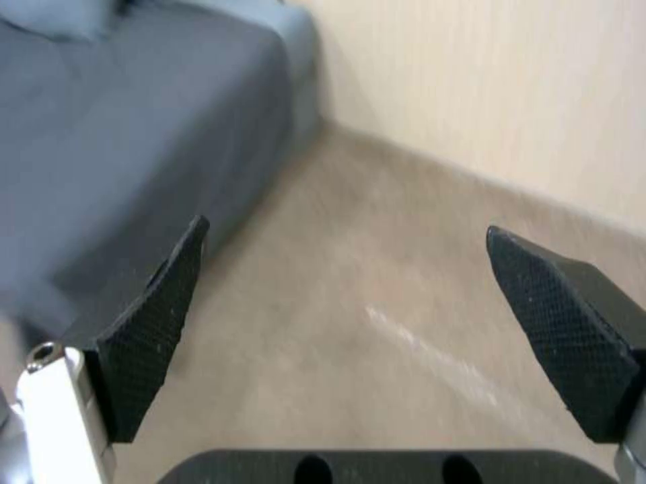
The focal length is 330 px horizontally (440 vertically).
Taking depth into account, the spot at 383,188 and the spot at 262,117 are 34.1 cm apart.
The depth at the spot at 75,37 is 92.5 cm.
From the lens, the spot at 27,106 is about 74.4 cm away.
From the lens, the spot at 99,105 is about 71.1 cm away.
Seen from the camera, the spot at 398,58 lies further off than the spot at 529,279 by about 73.3 cm.
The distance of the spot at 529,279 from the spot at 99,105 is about 85.4 cm.
